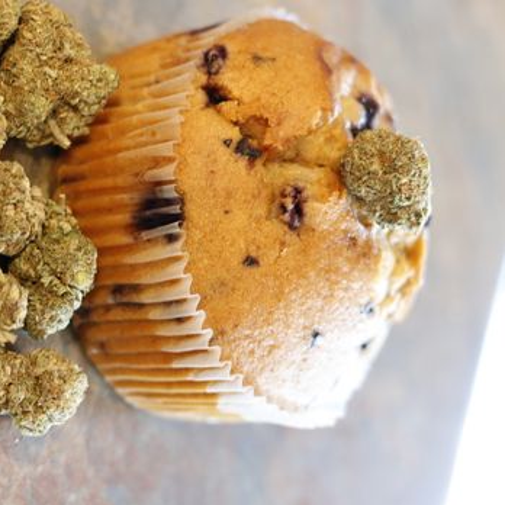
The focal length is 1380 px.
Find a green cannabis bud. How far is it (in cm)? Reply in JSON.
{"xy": [55, 272], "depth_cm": 25.2}
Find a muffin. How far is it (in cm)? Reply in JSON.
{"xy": [245, 224], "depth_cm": 25.1}
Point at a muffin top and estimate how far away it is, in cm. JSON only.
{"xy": [289, 214], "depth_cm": 25.1}
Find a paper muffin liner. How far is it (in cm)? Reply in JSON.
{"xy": [150, 247], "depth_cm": 25.5}
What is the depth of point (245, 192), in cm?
25.1
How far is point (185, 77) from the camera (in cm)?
26.1
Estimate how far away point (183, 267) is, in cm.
25.1
